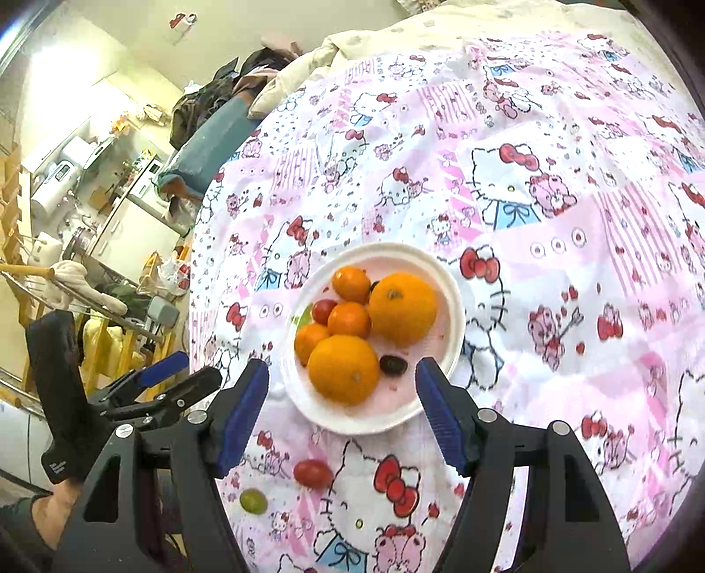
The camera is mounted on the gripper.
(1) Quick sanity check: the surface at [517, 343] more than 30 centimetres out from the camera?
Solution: no
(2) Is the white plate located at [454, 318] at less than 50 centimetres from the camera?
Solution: yes
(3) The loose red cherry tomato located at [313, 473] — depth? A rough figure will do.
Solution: 21 centimetres
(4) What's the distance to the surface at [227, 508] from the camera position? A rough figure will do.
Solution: 24 centimetres
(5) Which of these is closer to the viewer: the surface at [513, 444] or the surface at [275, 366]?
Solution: the surface at [513, 444]
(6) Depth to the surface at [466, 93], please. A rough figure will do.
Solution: 31 centimetres
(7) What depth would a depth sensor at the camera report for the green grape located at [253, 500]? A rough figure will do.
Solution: 22 centimetres
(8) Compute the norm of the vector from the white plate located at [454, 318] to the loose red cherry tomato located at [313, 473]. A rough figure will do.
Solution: 19 centimetres
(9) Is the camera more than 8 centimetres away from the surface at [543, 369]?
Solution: yes
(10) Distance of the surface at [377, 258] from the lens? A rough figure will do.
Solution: 30 centimetres
